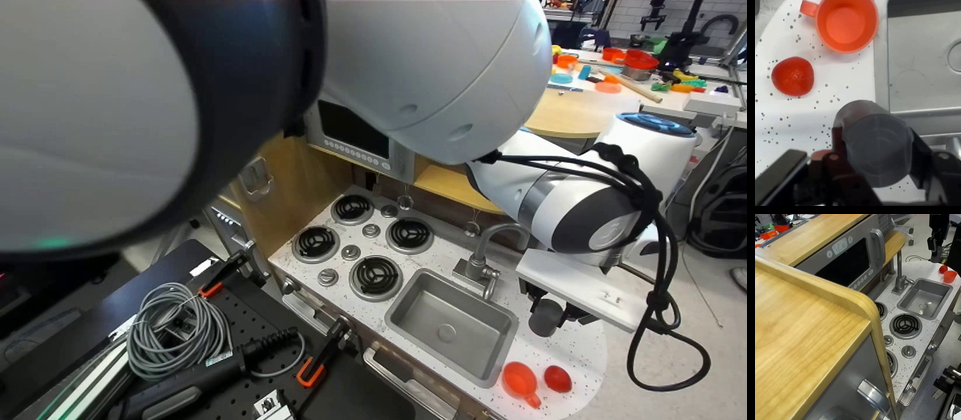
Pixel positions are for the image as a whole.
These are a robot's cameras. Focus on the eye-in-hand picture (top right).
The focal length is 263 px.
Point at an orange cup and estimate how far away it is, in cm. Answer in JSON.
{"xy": [846, 23], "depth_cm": 27.7}
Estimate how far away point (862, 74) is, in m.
0.29
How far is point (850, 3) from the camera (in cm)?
26.6
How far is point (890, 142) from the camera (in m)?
0.14
